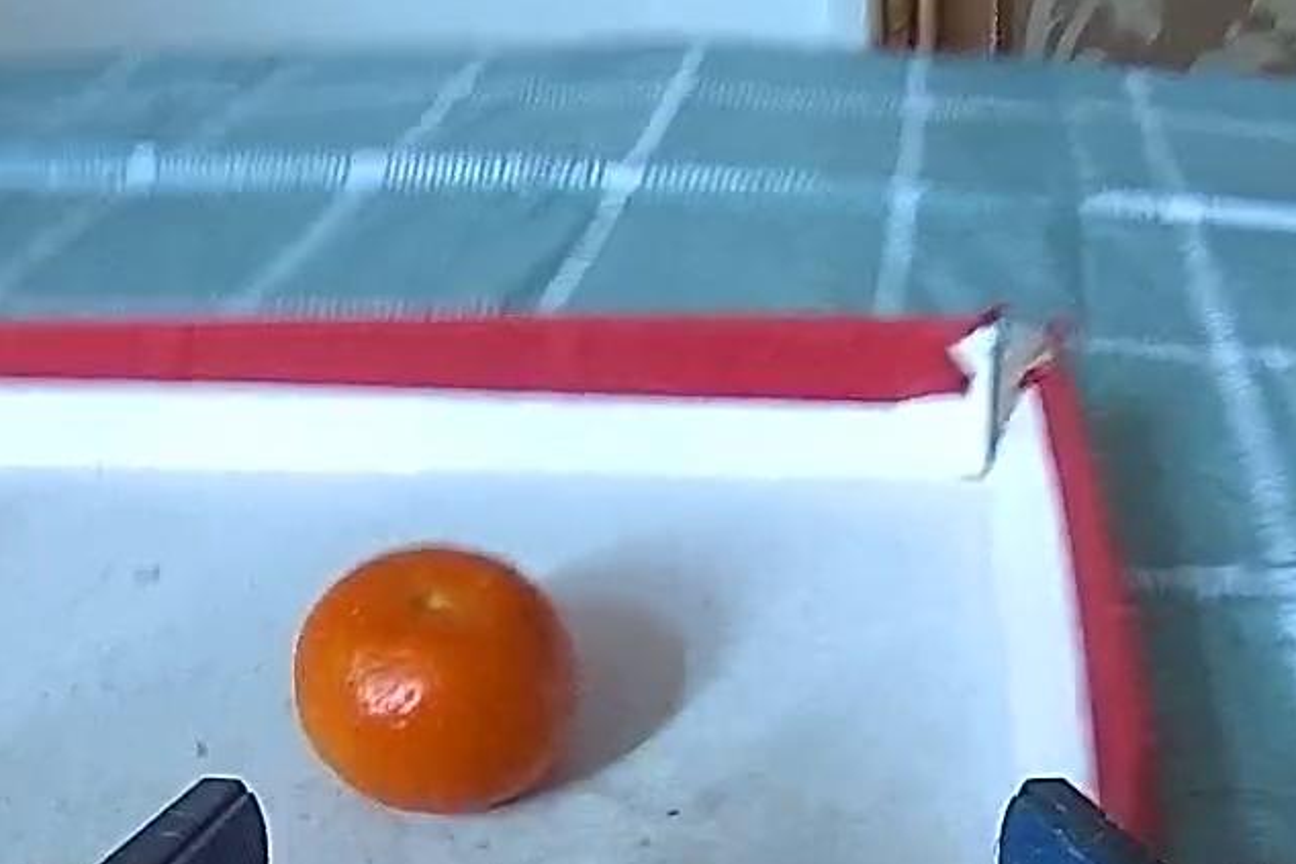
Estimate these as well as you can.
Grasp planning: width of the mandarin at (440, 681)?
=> 0.043 metres
